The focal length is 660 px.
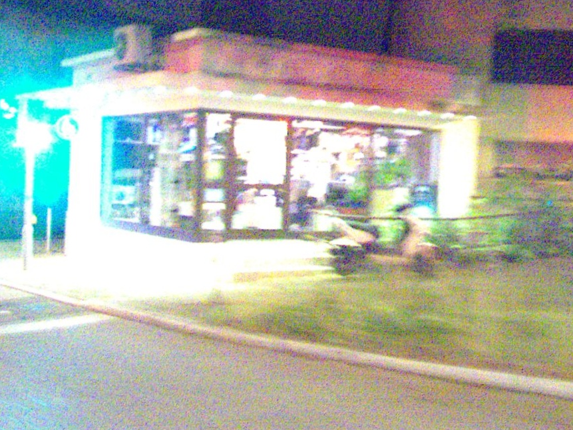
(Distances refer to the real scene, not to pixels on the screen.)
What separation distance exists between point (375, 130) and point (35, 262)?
741cm

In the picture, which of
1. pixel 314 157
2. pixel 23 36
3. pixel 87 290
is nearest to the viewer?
pixel 87 290

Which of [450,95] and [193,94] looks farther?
[450,95]

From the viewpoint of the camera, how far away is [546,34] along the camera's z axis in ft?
54.0

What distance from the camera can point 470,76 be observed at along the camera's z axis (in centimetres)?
1341

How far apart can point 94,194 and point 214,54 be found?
188 inches

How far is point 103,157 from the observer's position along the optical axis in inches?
565

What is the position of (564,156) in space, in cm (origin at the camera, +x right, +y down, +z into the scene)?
(646, -130, 1473)

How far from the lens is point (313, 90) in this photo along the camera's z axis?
10.7m

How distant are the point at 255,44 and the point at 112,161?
4.88m

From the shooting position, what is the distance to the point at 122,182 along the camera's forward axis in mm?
14794

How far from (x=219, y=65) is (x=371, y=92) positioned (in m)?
2.99

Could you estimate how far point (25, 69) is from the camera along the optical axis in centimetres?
2101

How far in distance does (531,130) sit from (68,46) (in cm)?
1479

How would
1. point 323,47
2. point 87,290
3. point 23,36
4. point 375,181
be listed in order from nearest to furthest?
point 87,290 → point 323,47 → point 375,181 → point 23,36

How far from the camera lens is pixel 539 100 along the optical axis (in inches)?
570

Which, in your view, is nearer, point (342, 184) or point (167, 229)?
point (167, 229)

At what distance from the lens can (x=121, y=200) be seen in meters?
14.6

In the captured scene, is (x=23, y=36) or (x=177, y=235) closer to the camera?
(x=177, y=235)

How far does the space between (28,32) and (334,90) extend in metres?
13.6

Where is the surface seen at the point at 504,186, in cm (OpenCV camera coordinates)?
(445, -55, 1313)

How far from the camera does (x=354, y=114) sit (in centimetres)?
1240

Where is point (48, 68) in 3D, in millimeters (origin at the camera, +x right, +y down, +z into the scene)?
(-7224, -4394, 21381)
